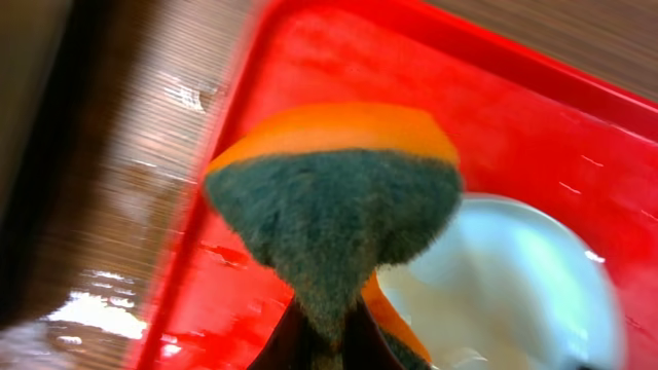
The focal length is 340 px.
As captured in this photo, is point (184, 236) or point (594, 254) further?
point (594, 254)

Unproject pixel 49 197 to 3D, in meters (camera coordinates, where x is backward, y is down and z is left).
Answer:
(-0.193, 0.007, 0.164)

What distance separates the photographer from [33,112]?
0.620 ft

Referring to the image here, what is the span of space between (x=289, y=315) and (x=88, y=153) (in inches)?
7.26

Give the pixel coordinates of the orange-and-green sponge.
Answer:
(334,206)

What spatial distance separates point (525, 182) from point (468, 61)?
0.084m

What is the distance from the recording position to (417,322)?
0.683 feet

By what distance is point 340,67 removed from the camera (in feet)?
0.654

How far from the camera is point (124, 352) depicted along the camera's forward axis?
0.200 metres

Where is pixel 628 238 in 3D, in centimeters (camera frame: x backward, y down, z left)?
(-21.7, 3.5, -19.6)

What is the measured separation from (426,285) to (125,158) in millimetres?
197

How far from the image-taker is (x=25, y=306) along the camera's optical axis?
7.69 inches

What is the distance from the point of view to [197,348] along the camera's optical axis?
0.201 metres

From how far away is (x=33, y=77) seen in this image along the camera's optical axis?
188 millimetres

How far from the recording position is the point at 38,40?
0.187m

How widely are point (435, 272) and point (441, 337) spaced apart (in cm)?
4.2

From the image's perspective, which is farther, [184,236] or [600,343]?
[600,343]
